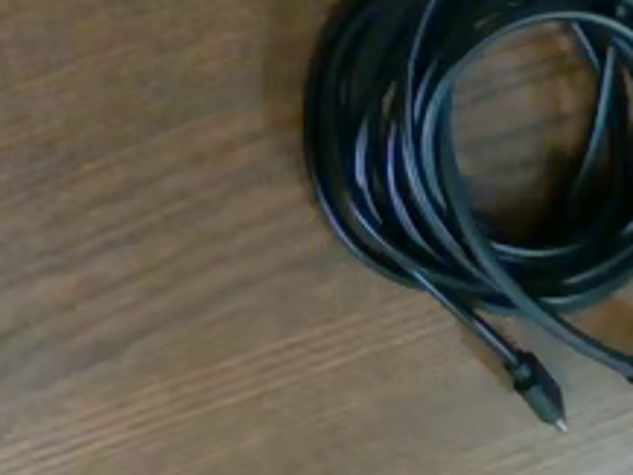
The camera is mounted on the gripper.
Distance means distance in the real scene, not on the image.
Q1. How far is it from the spot at (164, 415) over to the spot at (485, 424)?
A1. 74mm.

Q2. How far is it from the spot at (532, 126) over to the spot at (316, 234)?
A2. 53mm.

Q3. How far is it from the spot at (45, 333) over to the spot at (424, 426)?
A3. 86mm.

Q4. Report the depth value at the spot at (424, 426).
A4. 222mm.

Q5. What's the camera's distance to the spot at (532, 126)?
A5. 206mm.

